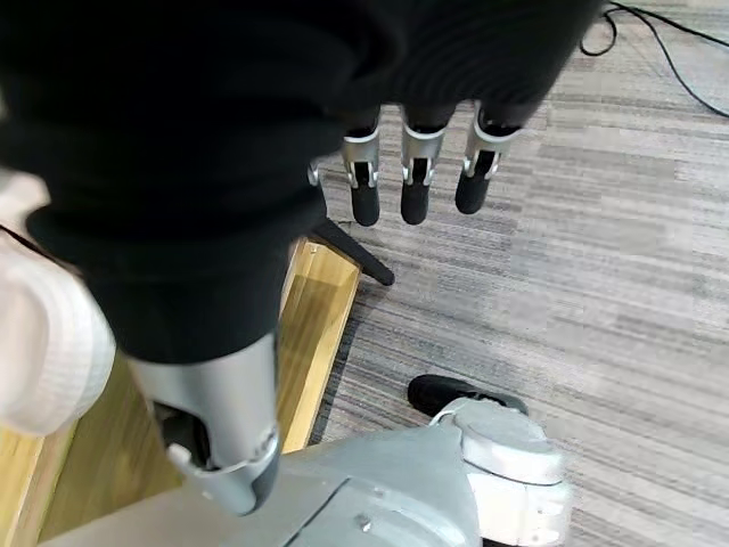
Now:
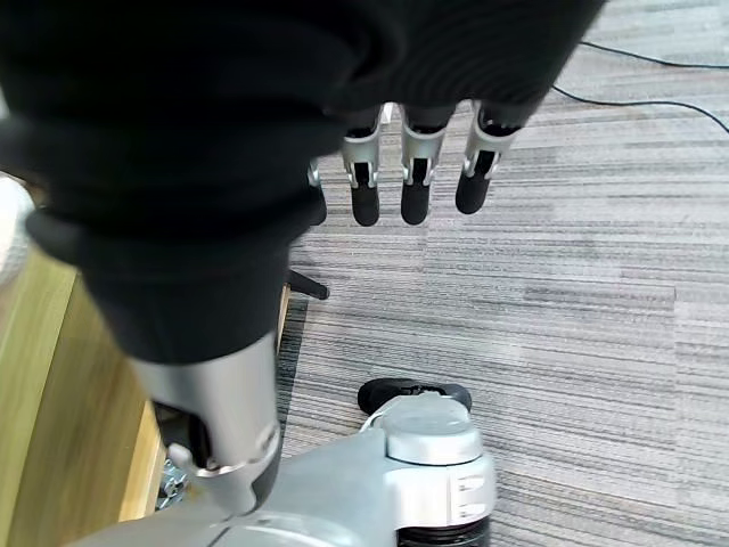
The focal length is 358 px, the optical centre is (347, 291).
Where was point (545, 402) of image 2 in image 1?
[616, 440]
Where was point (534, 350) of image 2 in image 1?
[616, 383]
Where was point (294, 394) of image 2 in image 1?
[344, 378]
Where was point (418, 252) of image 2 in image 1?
[500, 252]
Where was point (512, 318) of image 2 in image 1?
[596, 344]
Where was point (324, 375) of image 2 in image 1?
[378, 364]
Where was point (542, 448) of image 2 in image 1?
[604, 485]
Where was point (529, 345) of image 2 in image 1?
[610, 377]
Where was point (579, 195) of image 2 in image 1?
[698, 222]
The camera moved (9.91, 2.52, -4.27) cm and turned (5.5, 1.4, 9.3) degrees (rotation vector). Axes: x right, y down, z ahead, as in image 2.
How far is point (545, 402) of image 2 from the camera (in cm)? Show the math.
In image 1: (616, 440)
Lens distortion: small
Without the rotation = (616, 440) rotated by (-5.5, -1.4, -9.3) degrees = (636, 432)
Disparity in x = 636 - 545 = 91 px
Pixels from centre = 636 - 347 = 289 px
Depth = (focal length * move right - pixels from centre * move ahead) / disparity = (358 * 9.91 - 289 * (-4.27)) / 91 = (3547.78 - (-1234.03)) / 91 = 4781.81 / 91 = 52.5 cm
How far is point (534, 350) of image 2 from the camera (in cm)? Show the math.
In image 1: (616, 383)
Lens distortion: small
Without the rotation = (616, 383) rotated by (-5.5, -1.4, -9.3) degrees = (623, 374)
Disparity in x = 623 - 534 = 89 px
Pixels from centre = 623 - 347 = 276 px
Depth = (focal length * move right - pixels from centre * move ahead) / disparity = (358 * 9.91 - 276 * (-4.27)) / 89 = (3547.78 - (-1178.52)) / 89 = 4726.3 / 89 = 53.1 cm
